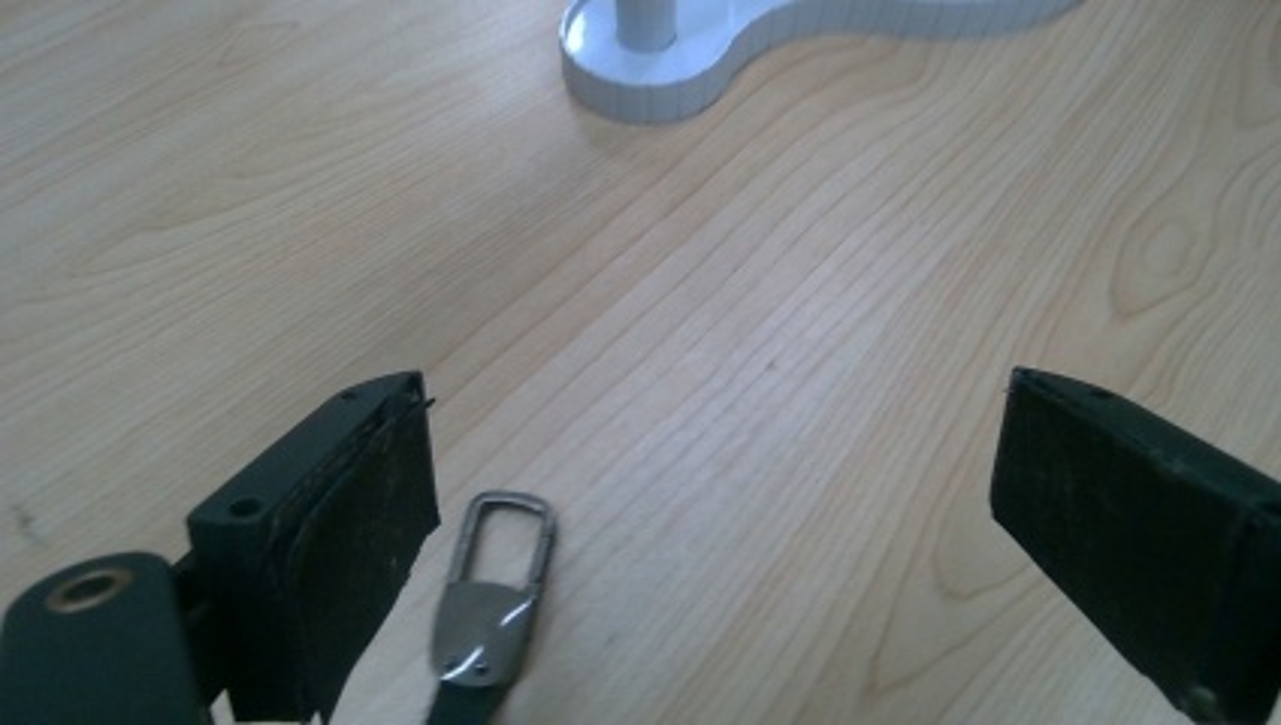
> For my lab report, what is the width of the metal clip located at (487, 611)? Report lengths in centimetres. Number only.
2.1
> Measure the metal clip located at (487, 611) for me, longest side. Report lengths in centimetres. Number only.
4.2
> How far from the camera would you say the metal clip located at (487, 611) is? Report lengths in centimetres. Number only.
14.4
